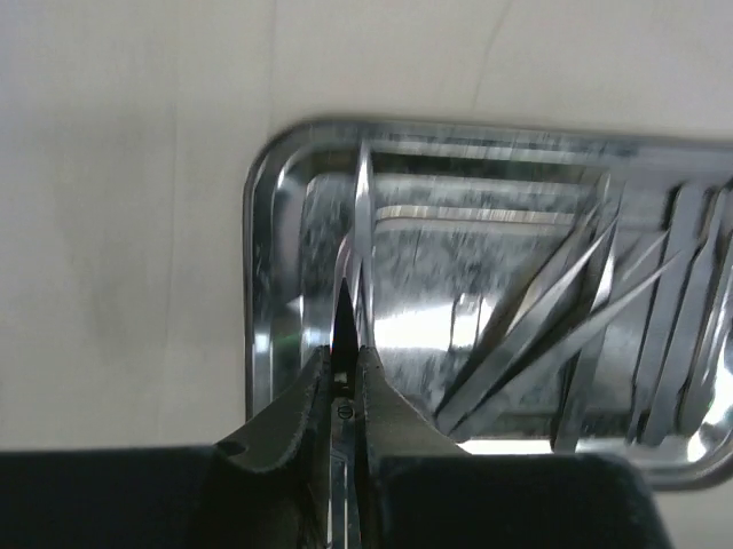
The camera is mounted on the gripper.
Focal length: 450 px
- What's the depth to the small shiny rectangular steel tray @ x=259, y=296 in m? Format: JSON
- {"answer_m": 0.180}
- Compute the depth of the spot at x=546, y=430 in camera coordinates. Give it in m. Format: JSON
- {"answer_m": 0.211}
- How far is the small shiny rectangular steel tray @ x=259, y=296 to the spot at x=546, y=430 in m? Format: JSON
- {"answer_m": 0.148}
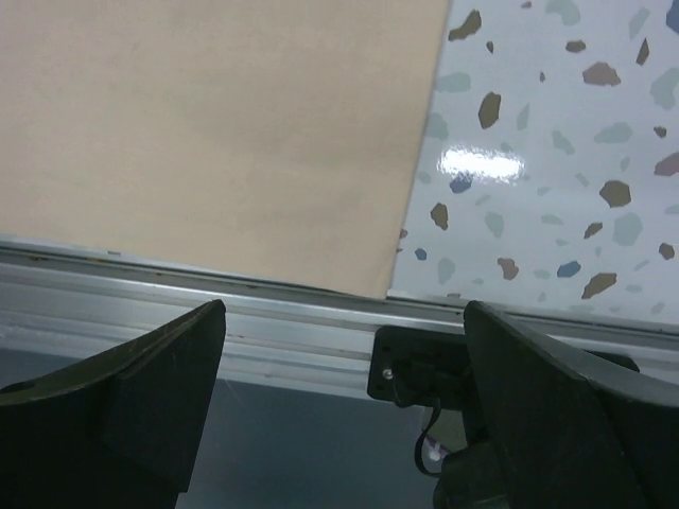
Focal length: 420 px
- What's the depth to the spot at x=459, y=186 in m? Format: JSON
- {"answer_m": 0.268}
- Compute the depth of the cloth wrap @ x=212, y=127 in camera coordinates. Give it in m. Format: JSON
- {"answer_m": 0.262}
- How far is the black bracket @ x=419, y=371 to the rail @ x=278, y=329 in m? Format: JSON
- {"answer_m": 0.117}
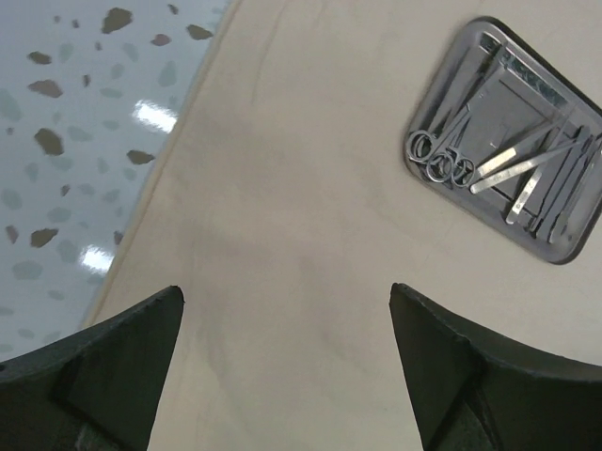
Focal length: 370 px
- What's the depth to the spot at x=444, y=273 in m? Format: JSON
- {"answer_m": 0.363}
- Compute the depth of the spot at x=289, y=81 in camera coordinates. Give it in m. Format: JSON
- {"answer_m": 0.303}
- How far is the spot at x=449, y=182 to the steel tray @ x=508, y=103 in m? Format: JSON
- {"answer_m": 0.102}
